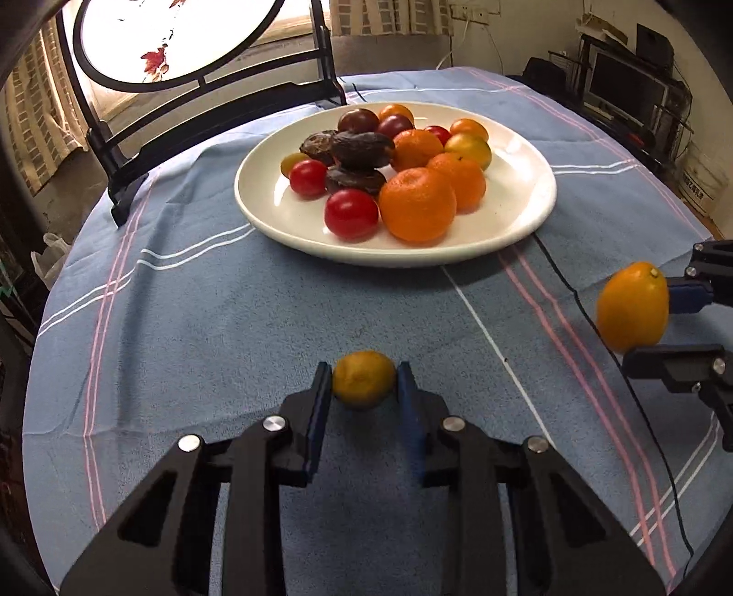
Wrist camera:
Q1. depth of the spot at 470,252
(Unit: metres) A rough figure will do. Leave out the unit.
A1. 0.13

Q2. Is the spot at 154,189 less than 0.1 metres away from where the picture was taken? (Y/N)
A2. N

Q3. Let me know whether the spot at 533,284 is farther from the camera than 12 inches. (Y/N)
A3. N

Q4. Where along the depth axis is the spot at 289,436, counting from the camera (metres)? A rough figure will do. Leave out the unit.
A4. 0.08

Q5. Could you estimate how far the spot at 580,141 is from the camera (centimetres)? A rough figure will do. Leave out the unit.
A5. 27

